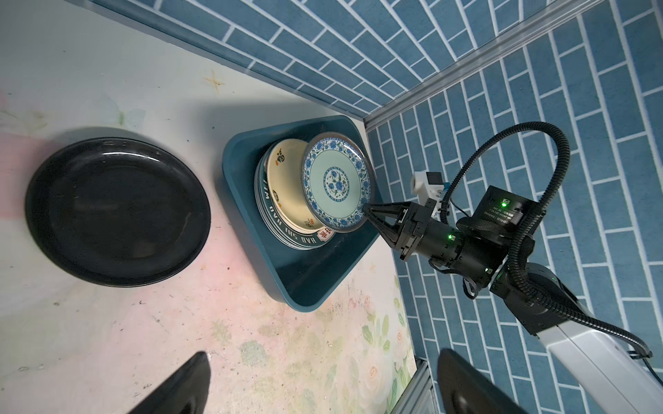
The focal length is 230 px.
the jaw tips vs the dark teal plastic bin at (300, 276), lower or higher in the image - Lower.
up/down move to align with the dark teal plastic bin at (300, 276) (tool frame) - 0.170 meters down.
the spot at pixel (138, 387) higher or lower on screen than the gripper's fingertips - Lower.
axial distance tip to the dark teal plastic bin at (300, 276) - 0.267 meters.
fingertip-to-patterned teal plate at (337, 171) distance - 0.331 meters.
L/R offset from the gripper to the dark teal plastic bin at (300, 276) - 0.035 meters to the left.
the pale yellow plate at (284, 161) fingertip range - 0.331 meters.
